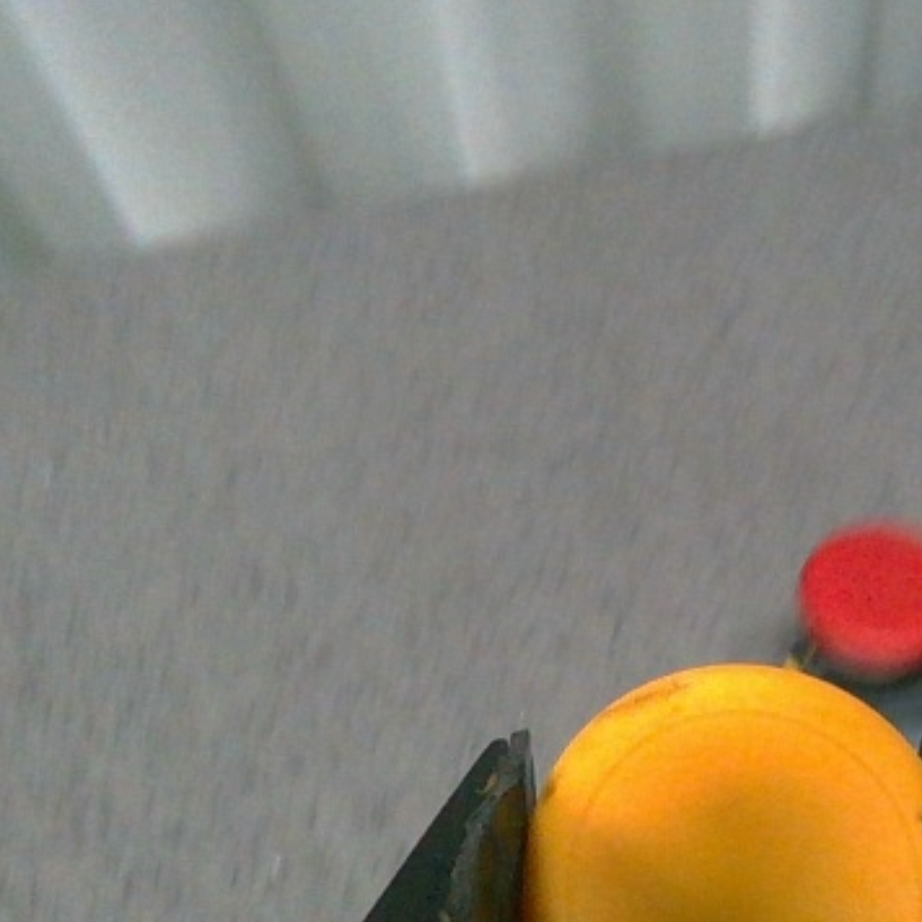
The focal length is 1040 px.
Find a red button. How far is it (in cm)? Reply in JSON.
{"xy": [881, 591], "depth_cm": 24.0}
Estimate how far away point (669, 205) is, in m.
0.475
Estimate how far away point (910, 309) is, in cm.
41.4
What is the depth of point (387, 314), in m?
0.442
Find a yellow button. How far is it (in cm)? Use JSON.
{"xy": [749, 915], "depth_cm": 8.2}
